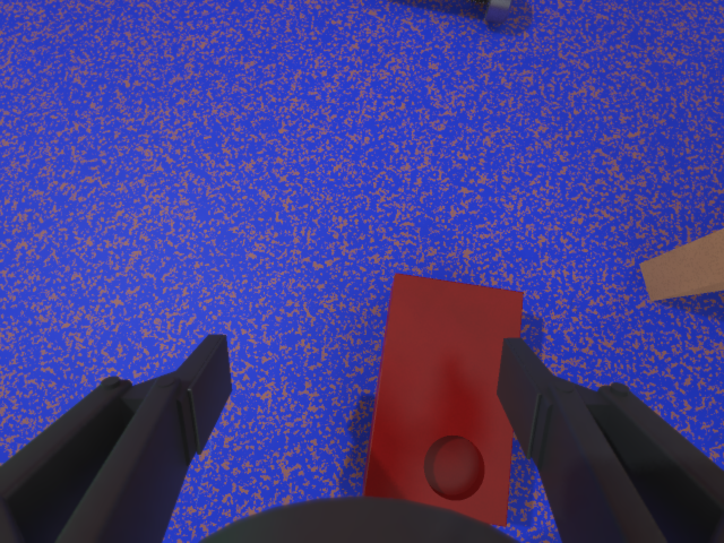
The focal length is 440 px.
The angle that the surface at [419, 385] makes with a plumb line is 90°.
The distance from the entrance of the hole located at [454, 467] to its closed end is 1.0 centimeters.
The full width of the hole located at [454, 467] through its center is 2.7 centimeters.
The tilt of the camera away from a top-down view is 14°.
